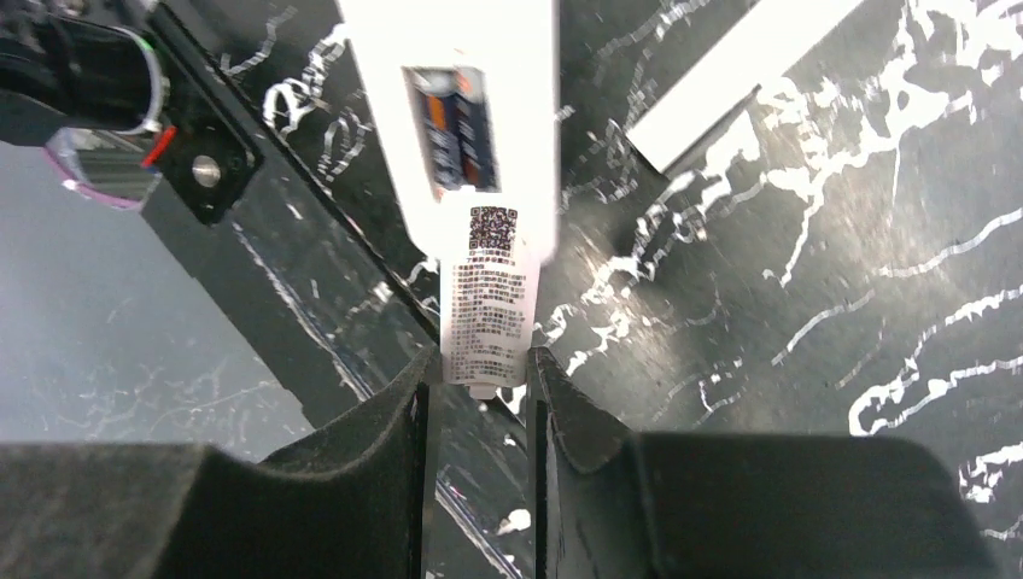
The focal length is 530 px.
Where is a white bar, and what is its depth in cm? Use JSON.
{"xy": [787, 24], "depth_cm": 19.9}
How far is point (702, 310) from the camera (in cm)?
25.9
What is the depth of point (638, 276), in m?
0.267
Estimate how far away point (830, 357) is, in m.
0.244
